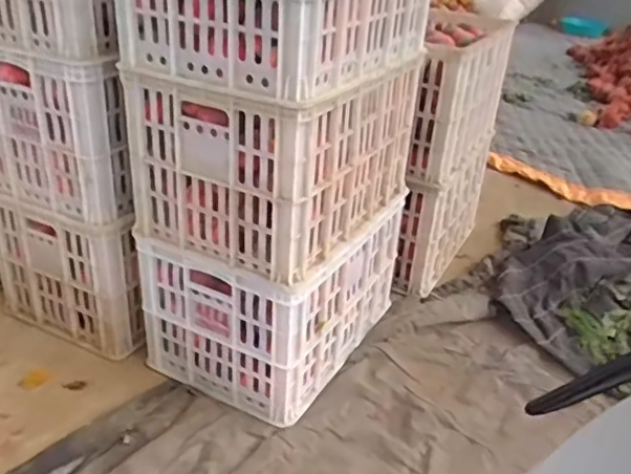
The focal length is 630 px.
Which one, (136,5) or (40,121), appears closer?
(136,5)

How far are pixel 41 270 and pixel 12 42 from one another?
1.479 ft

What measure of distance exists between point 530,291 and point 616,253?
30.6 cm

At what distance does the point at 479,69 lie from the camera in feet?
4.321

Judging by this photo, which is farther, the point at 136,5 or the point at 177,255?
the point at 177,255

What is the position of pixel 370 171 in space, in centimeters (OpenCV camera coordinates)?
(10.0, -11.9, 113.8)

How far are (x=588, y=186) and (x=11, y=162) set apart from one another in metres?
1.724

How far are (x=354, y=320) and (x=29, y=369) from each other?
65.0cm

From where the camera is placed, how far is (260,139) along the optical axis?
0.894 metres

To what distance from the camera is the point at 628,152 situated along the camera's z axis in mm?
2176

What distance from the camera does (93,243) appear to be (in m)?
1.138

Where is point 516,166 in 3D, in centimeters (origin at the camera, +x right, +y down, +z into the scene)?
(70.9, -25.0, 221.3)

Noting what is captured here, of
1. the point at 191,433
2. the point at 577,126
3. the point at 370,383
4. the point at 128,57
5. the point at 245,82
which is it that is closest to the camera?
the point at 245,82

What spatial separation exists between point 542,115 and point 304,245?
1.866 m

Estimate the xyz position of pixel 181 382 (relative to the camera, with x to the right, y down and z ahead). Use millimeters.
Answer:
(-259, 281, 1214)

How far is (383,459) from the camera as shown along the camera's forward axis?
3.535 feet

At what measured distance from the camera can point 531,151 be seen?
229.4cm

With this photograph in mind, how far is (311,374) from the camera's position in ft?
3.889

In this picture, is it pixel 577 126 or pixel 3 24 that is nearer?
pixel 3 24

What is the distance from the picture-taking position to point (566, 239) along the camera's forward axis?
5.169 feet

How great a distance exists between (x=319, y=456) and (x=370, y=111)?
590mm

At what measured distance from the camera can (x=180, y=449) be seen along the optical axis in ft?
3.379

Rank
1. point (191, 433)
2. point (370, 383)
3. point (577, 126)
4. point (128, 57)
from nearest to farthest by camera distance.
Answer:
point (128, 57)
point (191, 433)
point (370, 383)
point (577, 126)
